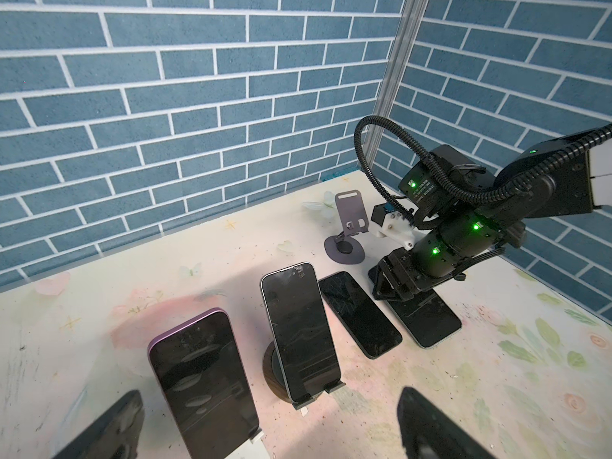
How far is the purple phone near (x=195, y=360) displaced sideways from the gripper fingers?
A. right: 6 cm B. left: 6 cm
=> B. left: 6 cm
Tell me the sideways offset of the black phone near (x=373, y=332) relative to the end effector.
A. left: 16 cm B. right: 16 cm
=> B. right: 16 cm
How far past the fingertips, in the pointing direction, is the black phone near (x=373, y=332)?
A. 48 cm B. 12 cm C. 6 cm D. 24 cm
=> D. 24 cm
